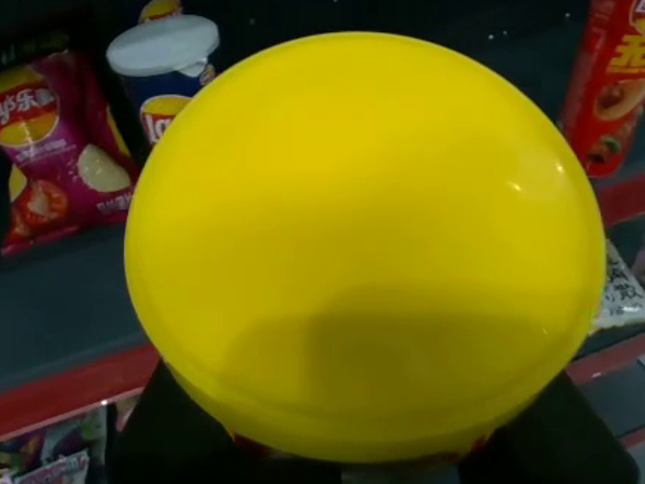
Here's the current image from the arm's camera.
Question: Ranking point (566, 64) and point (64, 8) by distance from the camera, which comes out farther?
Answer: point (566, 64)

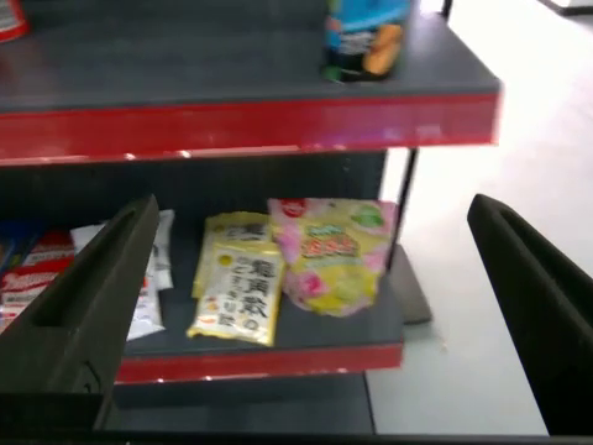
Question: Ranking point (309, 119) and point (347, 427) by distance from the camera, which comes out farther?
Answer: point (347, 427)

